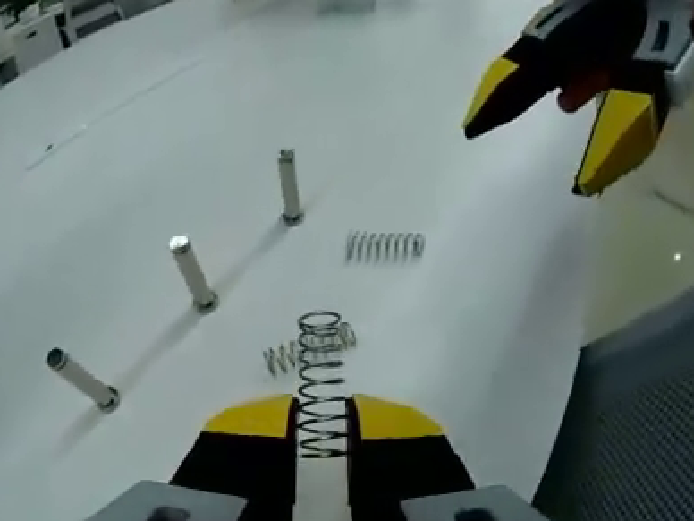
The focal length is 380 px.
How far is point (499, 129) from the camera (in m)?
0.368
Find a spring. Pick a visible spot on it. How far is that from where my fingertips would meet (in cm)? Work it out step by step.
Where the fingertips would meet: at (338, 403), depth ≈ 11.6 cm
Spring: at (363, 244), depth ≈ 26.3 cm
Forward = object depth - fingertip depth = 26.3 - 11.6 = 14.7 cm
Right of the fingertips ≈ 2.1 cm
Down from the fingertips ≈ -4.6 cm
Distance = √(forward² + right² + down²) = √(14.7² + 2.1² + (-4.6)²) = 15.5 cm
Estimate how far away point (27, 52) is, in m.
1.849
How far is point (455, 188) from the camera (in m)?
0.304
